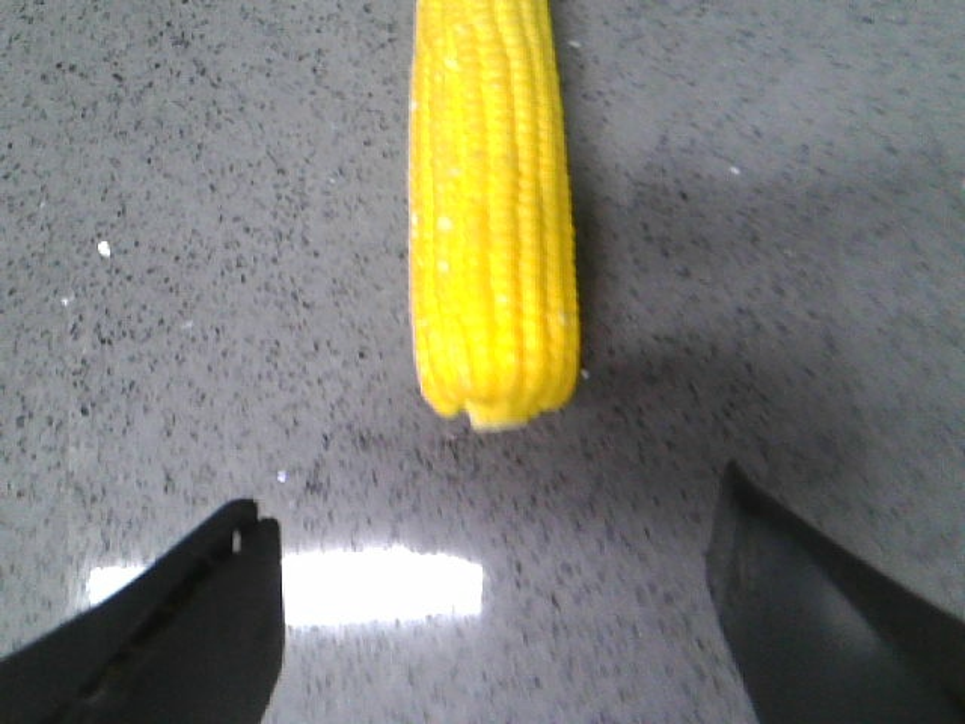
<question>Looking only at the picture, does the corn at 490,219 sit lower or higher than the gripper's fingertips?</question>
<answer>Higher</answer>
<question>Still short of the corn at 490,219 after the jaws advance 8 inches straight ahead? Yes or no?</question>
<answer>No</answer>
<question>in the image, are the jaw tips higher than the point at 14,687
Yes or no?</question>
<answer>Yes</answer>
